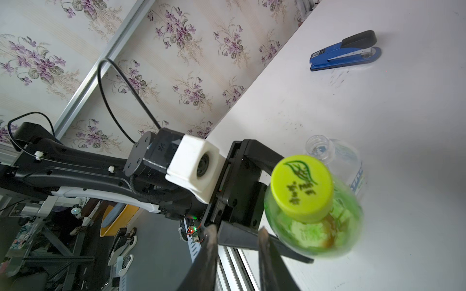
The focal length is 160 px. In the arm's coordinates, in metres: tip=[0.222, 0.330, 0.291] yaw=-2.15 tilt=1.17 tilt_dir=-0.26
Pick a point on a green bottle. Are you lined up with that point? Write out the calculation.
Green bottle: pixel (313, 209)
Where the gripper would land if lowered straight down: (333, 256)
Gap right in the image ≈ 0.046 m (measured parallel to the ground, though from here the point appears left of the landing spot)
Gap up in the image ≈ 0.008 m
Image right, in the arm's axes = (cos(yaw), sin(yaw)) = (cos(-2.15), sin(-2.15)) = (-0.547, -0.837)
Image up, in the arm's axes = (-sin(yaw), cos(yaw)) = (0.837, -0.547)
Move = gap right × image right + gap up × image up = 0.046 × (-0.547, -0.837) + 0.008 × (0.837, -0.547) = (-0.018, -0.043) m
Goal = tip + move = (0.222, 0.330) + (-0.018, -0.043) = (0.204, 0.287) m
Distance to move = √((-0.018)² + (-0.043)²) = 0.047 m
Lined up (within 0.02 m)? 0.047 ≥ 0.02, so no
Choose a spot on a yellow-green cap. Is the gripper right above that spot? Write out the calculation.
Yellow-green cap: pixel (301, 184)
Where the gripper would land if lowered straight down: (333, 256)
Gap right in the image ≈ 0.044 m (measured parallel to the ground, though from here the point appears left of the landing spot)
Gap up in the image ≈ 0.018 m
Image right, in the arm's axes = (cos(yaw), sin(yaw)) = (cos(-2.15), sin(-2.15)) = (-0.547, -0.837)
Image up, in the arm's axes = (-sin(yaw), cos(yaw)) = (0.837, -0.547)
Move = gap right × image right + gap up × image up = 0.044 × (-0.547, -0.837) + 0.018 × (0.837, -0.547) = (-0.009, -0.047) m
Goal = tip + move = (0.222, 0.330) + (-0.009, -0.047) = (0.213, 0.283) m
Distance to move = √((-0.009)² + (-0.047)²) = 0.048 m
Lined up (within 0.02 m)? 0.048 ≥ 0.02, so no
